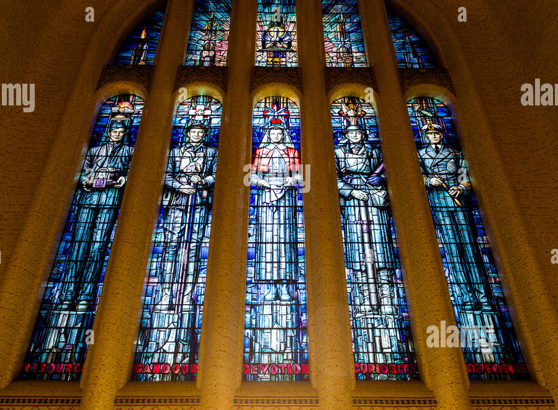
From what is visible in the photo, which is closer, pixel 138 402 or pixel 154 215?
pixel 138 402

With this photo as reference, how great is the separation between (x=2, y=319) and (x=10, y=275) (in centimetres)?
55

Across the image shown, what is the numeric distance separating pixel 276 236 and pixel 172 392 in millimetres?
2363

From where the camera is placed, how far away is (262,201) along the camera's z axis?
792cm

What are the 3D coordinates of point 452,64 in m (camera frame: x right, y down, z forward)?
(2.83, -2.31, 9.73)

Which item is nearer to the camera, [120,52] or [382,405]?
[382,405]

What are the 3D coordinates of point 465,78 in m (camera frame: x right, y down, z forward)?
(2.90, -1.97, 9.24)

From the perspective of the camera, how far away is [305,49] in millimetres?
9590

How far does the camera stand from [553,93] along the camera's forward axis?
8673 millimetres

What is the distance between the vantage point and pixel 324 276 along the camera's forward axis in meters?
6.71

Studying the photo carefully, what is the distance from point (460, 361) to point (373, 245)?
184 cm

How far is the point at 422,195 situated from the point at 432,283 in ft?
4.26

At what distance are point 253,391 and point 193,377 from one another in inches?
29.5

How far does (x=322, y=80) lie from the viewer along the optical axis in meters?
9.07

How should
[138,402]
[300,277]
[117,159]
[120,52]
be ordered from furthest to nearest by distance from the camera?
[120,52]
[117,159]
[300,277]
[138,402]

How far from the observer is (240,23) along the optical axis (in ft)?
32.4

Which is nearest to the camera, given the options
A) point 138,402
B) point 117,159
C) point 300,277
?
point 138,402

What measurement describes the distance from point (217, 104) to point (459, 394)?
18.2ft

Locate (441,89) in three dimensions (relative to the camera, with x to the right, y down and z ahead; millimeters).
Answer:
(2567, -1822, 9386)

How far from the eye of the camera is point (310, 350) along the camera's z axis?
652cm

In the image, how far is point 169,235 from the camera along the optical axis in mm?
7623

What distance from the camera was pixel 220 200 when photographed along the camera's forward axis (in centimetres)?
743
